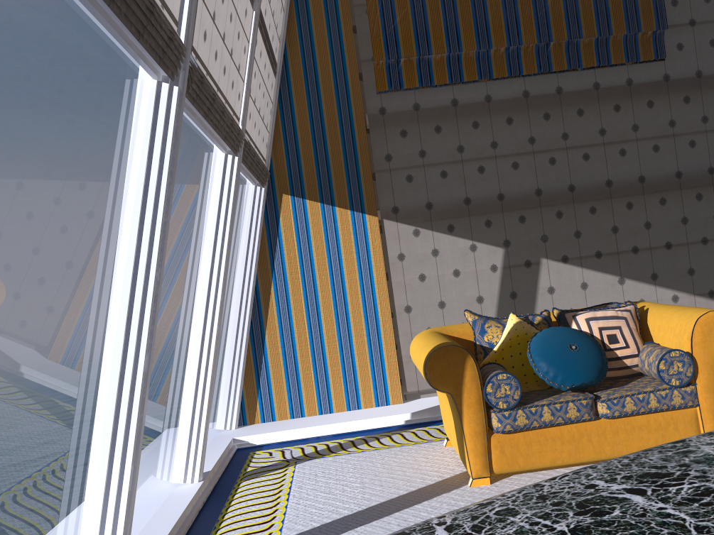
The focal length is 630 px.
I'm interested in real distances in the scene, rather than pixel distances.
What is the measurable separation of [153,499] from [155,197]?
7.22 meters

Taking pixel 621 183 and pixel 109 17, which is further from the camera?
pixel 621 183

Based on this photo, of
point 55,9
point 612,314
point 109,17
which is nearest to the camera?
point 109,17

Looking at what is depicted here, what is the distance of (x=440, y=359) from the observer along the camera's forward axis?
3535 millimetres

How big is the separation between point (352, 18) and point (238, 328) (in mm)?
2993

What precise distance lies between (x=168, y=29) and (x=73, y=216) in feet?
74.4

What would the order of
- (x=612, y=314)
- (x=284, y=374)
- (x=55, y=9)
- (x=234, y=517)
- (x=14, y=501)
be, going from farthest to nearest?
1. (x=55, y=9)
2. (x=14, y=501)
3. (x=284, y=374)
4. (x=612, y=314)
5. (x=234, y=517)

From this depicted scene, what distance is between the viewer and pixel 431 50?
18.2ft

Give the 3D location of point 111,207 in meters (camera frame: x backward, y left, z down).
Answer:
(-23.39, 9.04, -2.20)

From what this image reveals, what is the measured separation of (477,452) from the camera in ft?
11.6

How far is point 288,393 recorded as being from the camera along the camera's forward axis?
5594 millimetres

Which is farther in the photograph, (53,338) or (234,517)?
(53,338)

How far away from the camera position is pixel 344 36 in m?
5.66

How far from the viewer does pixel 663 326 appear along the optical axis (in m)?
3.87

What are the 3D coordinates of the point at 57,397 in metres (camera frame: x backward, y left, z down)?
(-21.85, 10.32, 4.49)

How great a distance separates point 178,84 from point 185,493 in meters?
2.51

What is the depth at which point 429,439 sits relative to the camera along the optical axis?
15.2ft

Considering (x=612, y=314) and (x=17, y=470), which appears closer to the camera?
(x=612, y=314)

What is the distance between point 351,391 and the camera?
221 inches

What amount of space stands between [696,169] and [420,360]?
370cm

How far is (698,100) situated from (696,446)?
20.0 feet

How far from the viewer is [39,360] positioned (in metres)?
21.7

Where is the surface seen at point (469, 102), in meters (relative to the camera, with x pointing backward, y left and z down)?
(-5.71, -1.02, -1.50)
